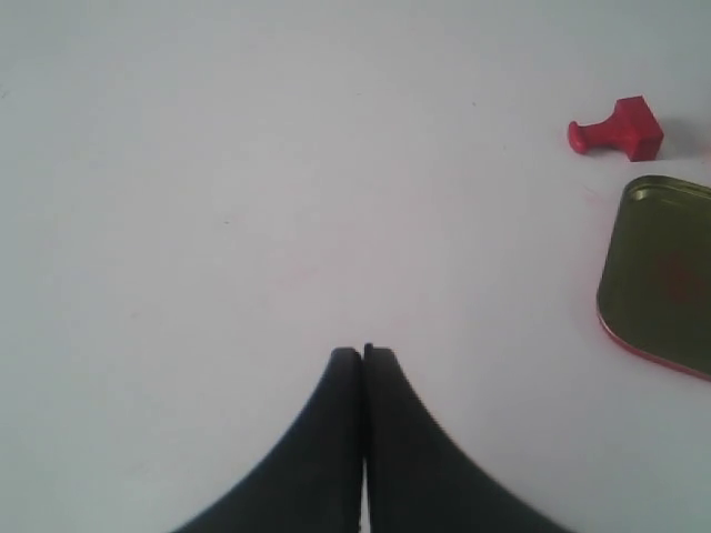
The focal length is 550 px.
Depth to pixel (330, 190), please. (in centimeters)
36.6
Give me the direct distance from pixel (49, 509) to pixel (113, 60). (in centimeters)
36.1
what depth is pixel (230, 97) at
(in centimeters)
43.5
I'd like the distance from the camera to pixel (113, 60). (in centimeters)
46.9
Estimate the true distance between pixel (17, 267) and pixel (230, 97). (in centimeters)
19.7
